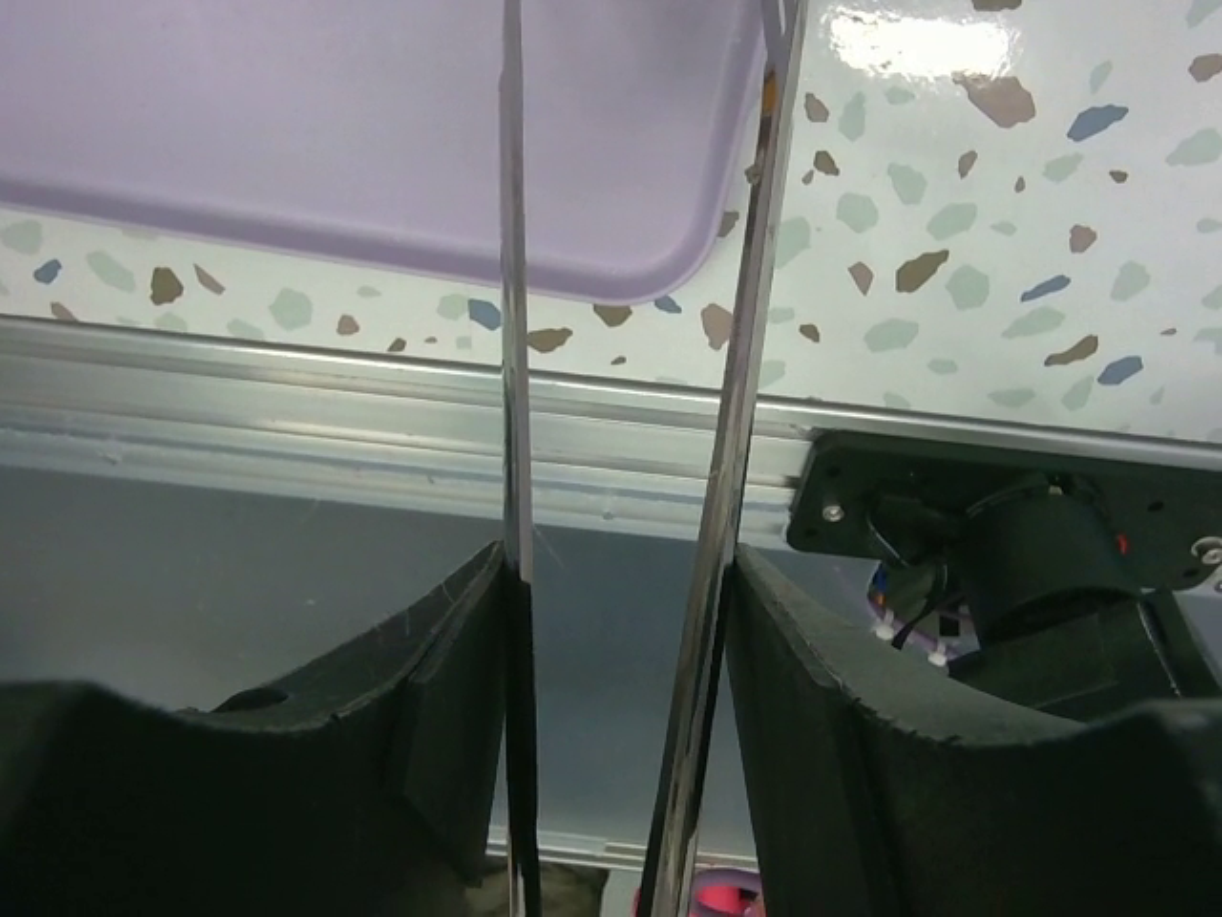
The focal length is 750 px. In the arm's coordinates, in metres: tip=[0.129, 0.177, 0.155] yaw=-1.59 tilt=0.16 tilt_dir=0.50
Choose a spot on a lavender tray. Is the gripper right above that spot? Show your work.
Lavender tray: at (325, 128)
Spot straight below the gripper: (658, 233)
Error right in the picture ≈ -0.110 m
Error up in the picture ≈ 0.034 m
Picture right, in the arm's axes = (cos(yaw), sin(yaw)) = (cos(-1.59), sin(-1.59)) = (-0.019, -1.000)
Picture up, in the arm's axes = (-sin(yaw), cos(yaw)) = (1.000, -0.019)
Move = error right × picture right + error up × picture up = -0.110 × (-0.019, -1.000) + 0.034 × (1.000, -0.019) = (0.036, 0.109) m
Goal = tip + move = (0.129, 0.177) + (0.036, 0.109) = (0.165, 0.286) m
Length of the move = √(0.036² + 0.109²) = 0.115 m
Lined up (within 0.02 m)? 0.115 ≥ 0.02, so no
